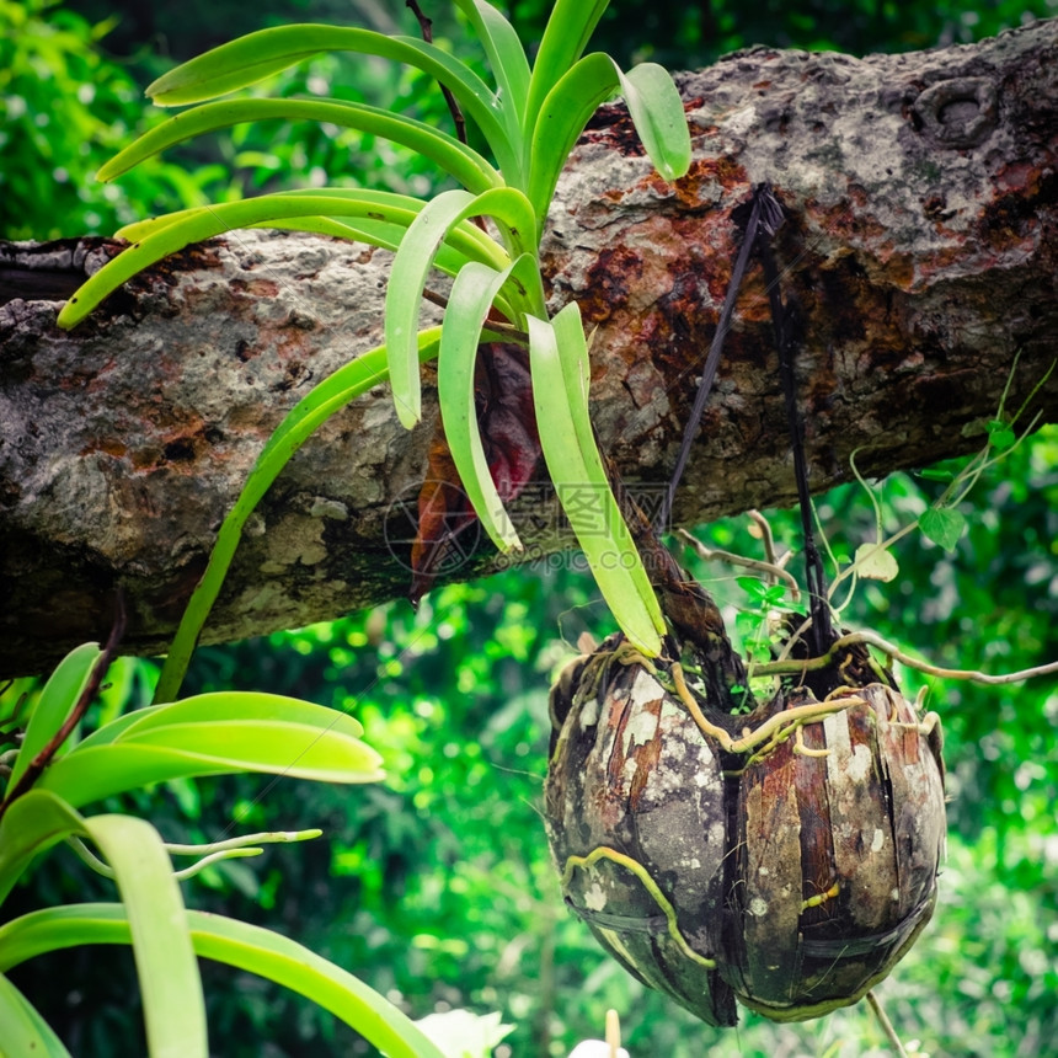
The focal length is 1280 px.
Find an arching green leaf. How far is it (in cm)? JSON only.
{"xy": [313, 111], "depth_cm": 63.4}
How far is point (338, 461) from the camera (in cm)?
70.8
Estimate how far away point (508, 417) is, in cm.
67.0
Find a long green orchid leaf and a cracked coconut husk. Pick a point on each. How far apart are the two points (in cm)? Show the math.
Long green orchid leaf: at (245, 218), depth ≈ 63.0 cm
Cracked coconut husk: at (746, 828), depth ≈ 57.9 cm
Difference across the image ≈ 37.5 cm
Depth difference = 63.0 - 57.9 = 5.1 cm
Total distance = sqrt(difference across the image^2 + depth difference^2) = sqrt(37.5^2 + 5.1^2) = 37.8 cm
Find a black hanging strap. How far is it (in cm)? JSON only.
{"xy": [785, 350], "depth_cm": 68.1}
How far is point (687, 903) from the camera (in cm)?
57.9
